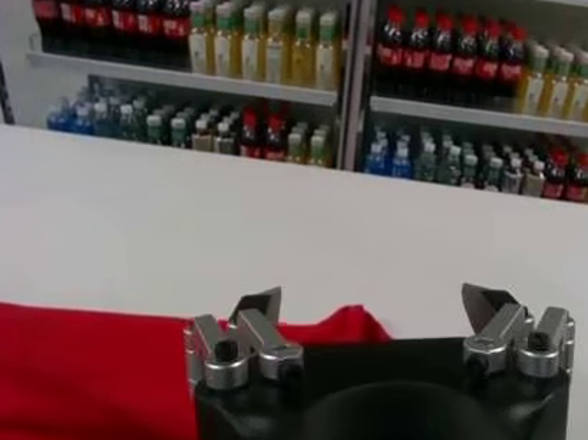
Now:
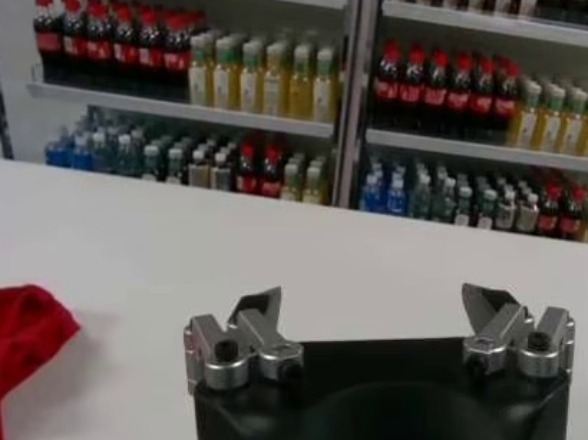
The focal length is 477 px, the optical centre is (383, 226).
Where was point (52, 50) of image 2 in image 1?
[49, 18]
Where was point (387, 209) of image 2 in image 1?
[392, 178]
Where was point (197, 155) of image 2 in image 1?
[199, 125]
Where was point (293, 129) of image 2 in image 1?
[296, 97]
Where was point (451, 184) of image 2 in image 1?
[456, 152]
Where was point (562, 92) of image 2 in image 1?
[570, 56]
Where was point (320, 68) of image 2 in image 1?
[323, 33]
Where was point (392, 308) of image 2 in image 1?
[398, 267]
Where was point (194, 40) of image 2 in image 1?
[193, 6]
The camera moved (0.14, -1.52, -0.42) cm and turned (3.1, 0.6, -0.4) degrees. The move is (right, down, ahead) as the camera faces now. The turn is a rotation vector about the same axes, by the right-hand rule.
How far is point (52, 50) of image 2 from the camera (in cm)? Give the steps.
In image 1: (49, 18)
Lens distortion: small
Without the rotation = (49, 18) rotated by (-3.1, -0.6, 0.4) degrees = (50, 44)
Disparity in y = 44 - 50 = -6 px, too small to triangulate
Estimated depth ≈ 133.7 cm
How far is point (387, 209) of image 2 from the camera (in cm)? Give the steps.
In image 1: (392, 178)
Lens distortion: small
Without the rotation = (392, 178) rotated by (-3.1, -0.6, 0.4) degrees = (387, 204)
Disparity in y = 204 - 209 = -5 px, too small to triangulate
Estimated depth ≈ 150.7 cm
